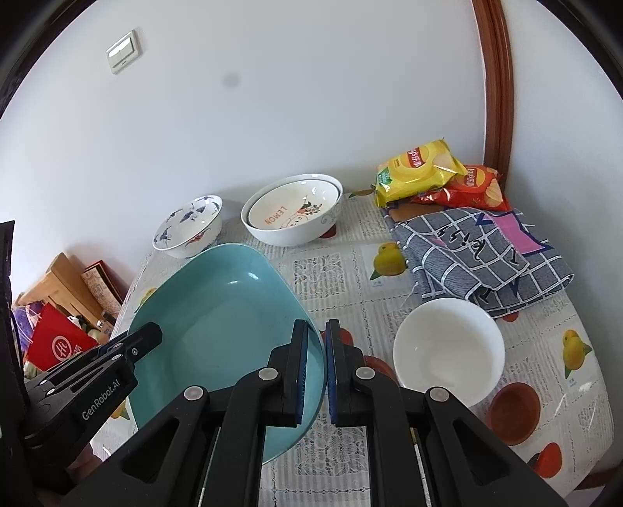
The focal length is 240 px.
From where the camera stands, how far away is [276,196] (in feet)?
1.637

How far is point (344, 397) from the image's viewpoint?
67mm

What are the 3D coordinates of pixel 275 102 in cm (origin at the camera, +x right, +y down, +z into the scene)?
(-8.3, -33.3, 40.2)

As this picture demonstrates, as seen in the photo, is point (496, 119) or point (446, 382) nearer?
point (446, 382)

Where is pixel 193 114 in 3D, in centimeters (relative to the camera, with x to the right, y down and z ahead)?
(-26.3, -32.4, 39.0)

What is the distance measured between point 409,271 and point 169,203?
1.902 feet

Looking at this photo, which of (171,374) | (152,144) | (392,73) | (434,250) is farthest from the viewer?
(152,144)

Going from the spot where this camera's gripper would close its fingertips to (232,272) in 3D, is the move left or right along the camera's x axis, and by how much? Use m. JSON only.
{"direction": "left", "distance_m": 0.058}

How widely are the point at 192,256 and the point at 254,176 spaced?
0.226 metres

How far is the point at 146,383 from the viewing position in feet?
0.423

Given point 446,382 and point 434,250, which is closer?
point 446,382

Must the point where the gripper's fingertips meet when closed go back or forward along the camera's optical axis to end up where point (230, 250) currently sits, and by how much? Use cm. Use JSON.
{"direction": "forward", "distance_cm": 2.0}

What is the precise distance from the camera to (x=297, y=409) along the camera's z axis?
6.3 centimetres

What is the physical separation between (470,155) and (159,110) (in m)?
0.767

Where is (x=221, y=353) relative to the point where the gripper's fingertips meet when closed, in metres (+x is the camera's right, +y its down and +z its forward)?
(-0.063, 0.021, 0.013)

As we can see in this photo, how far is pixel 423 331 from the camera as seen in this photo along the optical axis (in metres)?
0.243

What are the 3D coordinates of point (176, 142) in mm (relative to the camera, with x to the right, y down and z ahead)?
(-320, -282, 426)

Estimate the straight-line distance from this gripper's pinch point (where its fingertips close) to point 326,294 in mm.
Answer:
221

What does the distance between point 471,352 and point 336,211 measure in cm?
29.7

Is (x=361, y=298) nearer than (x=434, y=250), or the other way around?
(x=434, y=250)

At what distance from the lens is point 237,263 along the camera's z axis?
152 millimetres

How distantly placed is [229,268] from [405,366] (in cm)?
18.6

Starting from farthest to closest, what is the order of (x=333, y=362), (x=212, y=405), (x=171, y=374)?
(x=171, y=374) → (x=333, y=362) → (x=212, y=405)

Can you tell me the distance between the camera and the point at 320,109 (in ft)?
1.377

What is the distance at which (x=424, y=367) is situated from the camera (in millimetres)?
243

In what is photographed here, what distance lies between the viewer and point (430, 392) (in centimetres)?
6.2
